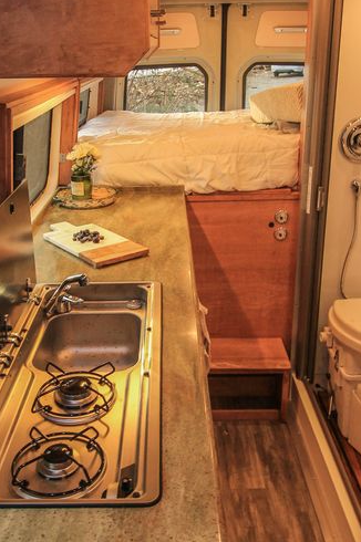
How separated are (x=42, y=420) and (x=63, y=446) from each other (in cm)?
20

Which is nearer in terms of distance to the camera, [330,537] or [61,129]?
[330,537]

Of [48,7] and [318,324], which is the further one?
[318,324]

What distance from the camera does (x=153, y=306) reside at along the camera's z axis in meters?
2.04

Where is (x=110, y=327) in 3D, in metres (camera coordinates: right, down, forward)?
(-0.24, 0.19, 2.03)

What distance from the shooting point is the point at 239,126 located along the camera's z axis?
350 cm

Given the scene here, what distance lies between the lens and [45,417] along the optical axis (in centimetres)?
154

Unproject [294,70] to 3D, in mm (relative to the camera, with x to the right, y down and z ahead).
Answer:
(1017, -1814, 5283)

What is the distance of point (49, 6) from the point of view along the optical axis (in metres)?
1.34

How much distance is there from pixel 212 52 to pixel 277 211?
2396 millimetres

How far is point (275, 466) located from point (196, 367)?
145 cm

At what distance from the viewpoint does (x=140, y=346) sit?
1.88 metres

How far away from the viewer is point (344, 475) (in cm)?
262

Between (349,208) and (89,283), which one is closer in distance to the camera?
(89,283)

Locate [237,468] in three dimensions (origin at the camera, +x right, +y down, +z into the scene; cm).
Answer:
(27, 95, 290)

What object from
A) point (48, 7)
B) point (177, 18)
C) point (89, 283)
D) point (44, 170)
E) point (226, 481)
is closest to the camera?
point (48, 7)

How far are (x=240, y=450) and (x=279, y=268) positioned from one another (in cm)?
103

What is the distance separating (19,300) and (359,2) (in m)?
2.08

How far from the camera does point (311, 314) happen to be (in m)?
3.28

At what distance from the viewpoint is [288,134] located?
3.35 metres

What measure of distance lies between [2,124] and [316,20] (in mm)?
1747

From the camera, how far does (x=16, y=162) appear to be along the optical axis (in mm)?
2334

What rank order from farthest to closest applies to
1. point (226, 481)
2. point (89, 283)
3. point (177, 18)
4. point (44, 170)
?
point (177, 18) > point (44, 170) > point (226, 481) > point (89, 283)
